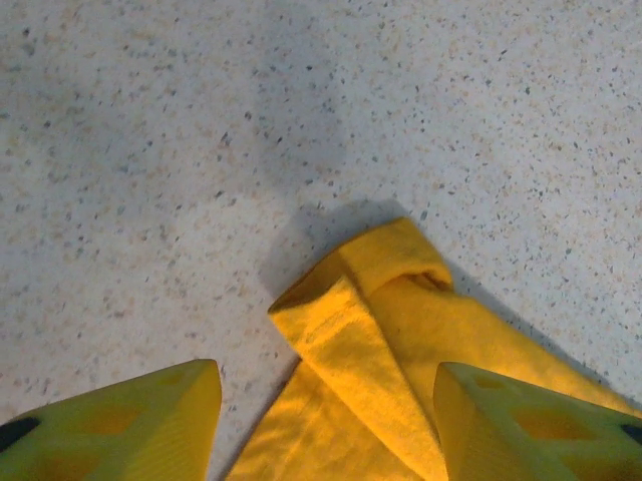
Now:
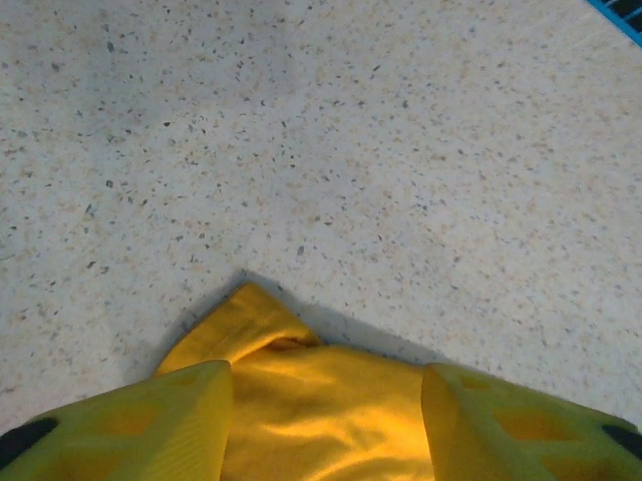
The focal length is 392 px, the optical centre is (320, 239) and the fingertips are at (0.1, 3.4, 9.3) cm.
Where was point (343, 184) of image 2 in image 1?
[467, 157]
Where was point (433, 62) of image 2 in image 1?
[554, 56]
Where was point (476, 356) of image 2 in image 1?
[584, 356]
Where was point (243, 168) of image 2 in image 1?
[376, 124]
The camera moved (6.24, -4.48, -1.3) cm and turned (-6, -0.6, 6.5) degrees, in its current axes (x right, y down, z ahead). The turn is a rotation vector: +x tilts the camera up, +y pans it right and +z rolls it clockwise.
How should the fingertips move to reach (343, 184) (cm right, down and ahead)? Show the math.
In image 1: (467, 157)
Lens distortion: small
With the camera's turn undone = (467, 157) rotated by (6, 0.6, -6.5) degrees = (463, 96)
Shift in x = 463 - 343 = 120 px
Pixels from centre = 463 - 320 = 143 px
Depth = (focal length * move right - pixels from centre * move ahead) / shift = (392 * 6.24 - 143 * (-1.3)) / 120 = (2446.08 - (-185.9)) / 120 = 2631.98 / 120 = 21.9 cm
Right of the camera = (x - centre x) * depth / focal length = (343 - 320) * 21.9 / 392 = 1.3 cm
Down from the camera = (y - centre y) * depth / focal length = (184 - 239) * 21.9 / 392 = -3.1 cm
From the fingertips = (right, down, depth) - fingertips = (1.3, -3.1, 21.9) - (0.1, 3.4, 9.3) = (1.2, -6.5, 12.6) cm
Is that point where the fingertips would close? no
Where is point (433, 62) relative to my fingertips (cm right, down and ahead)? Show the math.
In image 1: (554, 56)
Lens distortion: small
With the camera's turn undone = (554, 56) rotated by (6, 0.6, -6.5) degrees = (548, -26)
Shift in x = 548 - 433 = 115 px
Pixels from centre = 548 - 320 = 228 px
Depth = (focal length * move right - pixels from centre * move ahead) / shift = (392 * 6.24 - 228 * (-1.3)) / 115 = (2446.08 - (-296.4)) / 115 = 2742.48 / 115 = 23.8 cm
Right of the camera: about 7.0 cm
Down from the camera: about -10.9 cm
From the fingertips = (right, down, depth) - fingertips = (7.0, -10.9, 23.8) - (0.1, 3.4, 9.3) = (6.9, -14.3, 14.5) cm
Is that point where the fingertips would close? no
